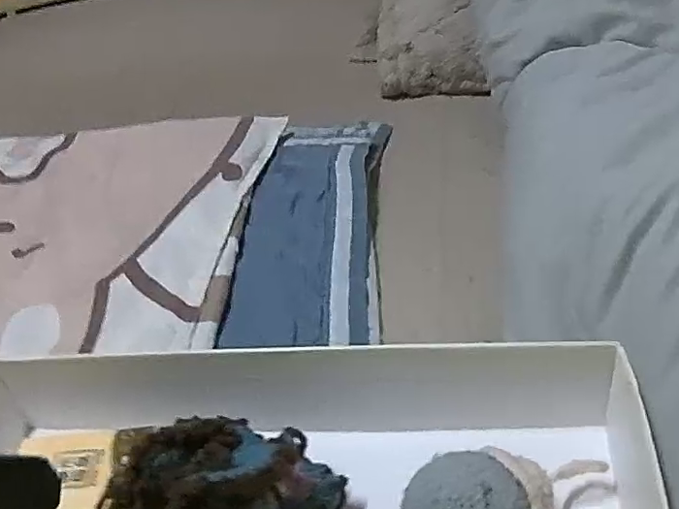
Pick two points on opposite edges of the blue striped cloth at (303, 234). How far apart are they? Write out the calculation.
Real size ≈ 8.6 cm
Edge pixels: (243, 232), (373, 238)
Size in pixels = √((373 - 243)² + (238 - 232)²) = 130 px
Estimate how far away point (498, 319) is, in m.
0.438
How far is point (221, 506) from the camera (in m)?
0.254
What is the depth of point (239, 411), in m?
0.333
